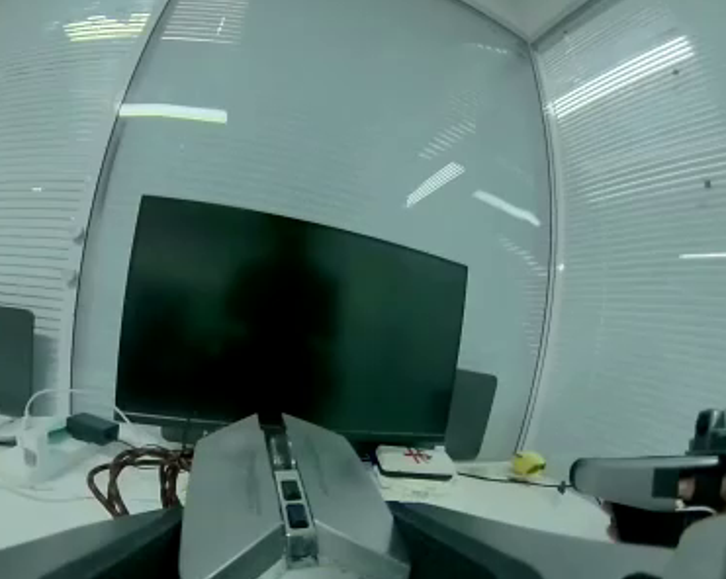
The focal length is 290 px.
<question>Guess how far the grey angular computer mouse at [284, 529] is from the lens. A rough figure will do. Reply in plain English.</question>
<answer>From the lens, the grey angular computer mouse at [284, 529] is about 7 centimeters away.</answer>
<question>100 centimeters — is point [411, 302] closer than that to the camera? Answer yes or no.</question>
<answer>Yes</answer>
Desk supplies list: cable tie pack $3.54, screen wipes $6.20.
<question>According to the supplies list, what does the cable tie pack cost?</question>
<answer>The cable tie pack costs $3.54.</answer>
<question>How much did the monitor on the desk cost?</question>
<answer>Can't tell from the photo</answer>
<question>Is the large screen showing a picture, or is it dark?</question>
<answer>The large screen is dark, with only a dim reflection on it.</answer>
<question>Relative to point [149, 225], how far back does point [423, 108] sit? A rough figure will do. Reply in plain English.</question>
<answer>How much farther point [423, 108] is than point [149, 225] from the camera: 45 centimeters.</answer>
<question>depth check: point [44, 311] vs point [38, 495], which is farther
Reply in plain English.</question>
<answer>Comparing how far point [44, 311] and point [38, 495] are from the camera, the farther is point [44, 311].</answer>
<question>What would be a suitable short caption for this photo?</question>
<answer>Robot gripper's view of an office desk</answer>
